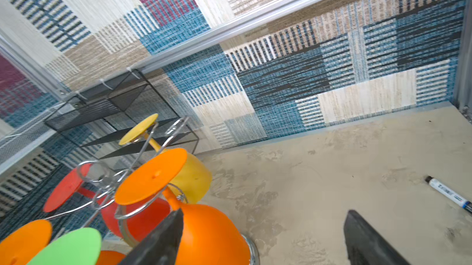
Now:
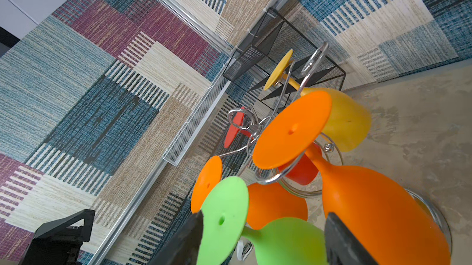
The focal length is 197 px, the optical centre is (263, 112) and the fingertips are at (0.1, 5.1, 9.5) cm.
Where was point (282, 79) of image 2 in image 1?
[142, 137]
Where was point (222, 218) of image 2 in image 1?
out of view
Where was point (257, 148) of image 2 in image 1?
[121, 188]
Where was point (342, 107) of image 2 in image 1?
[192, 166]
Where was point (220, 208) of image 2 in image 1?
out of view
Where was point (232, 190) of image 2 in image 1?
[75, 243]
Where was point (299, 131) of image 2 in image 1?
[160, 176]
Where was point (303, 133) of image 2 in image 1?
[164, 177]
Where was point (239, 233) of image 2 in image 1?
out of view
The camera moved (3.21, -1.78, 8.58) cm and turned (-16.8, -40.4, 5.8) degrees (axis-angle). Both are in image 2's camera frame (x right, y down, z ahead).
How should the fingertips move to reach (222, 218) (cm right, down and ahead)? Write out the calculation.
Match in image 1: out of view, so can't triangulate
Depth ≈ 18.6 cm
Right of the camera ≈ -3.9 cm
Down from the camera ≈ 9.3 cm
From the fingertips = (right, down, depth) - fingertips = (-3.9, 9.3, 18.6) - (0.1, 5.1, 9.5) = (-4.0, 4.2, 9.1) cm
Would the fingertips close on that exact spot? no
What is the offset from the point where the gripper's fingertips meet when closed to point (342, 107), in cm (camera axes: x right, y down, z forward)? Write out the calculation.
Match in image 1: (192, 166)
Lens distortion: small
Without the rotation = (192, 166) rotated by (16.8, 40.4, -5.8) degrees = (341, 104)
Disparity in y = 104 - 107 = -3 px, too small to triangulate
Depth ≈ 30.8 cm
Right of the camera = (x - centre x) * depth / focal length = (342 - 263) * 30.8 / 197 = 12.4 cm
Down from the camera = (y - centre y) * depth / focal length = (107 - 112) * 30.8 / 197 = -0.8 cm
From the fingertips = (right, down, depth) - fingertips = (12.4, -0.8, 30.8) - (0.1, 5.1, 9.5) = (12.3, -5.9, 21.3) cm
Would the fingertips close on that exact spot? no
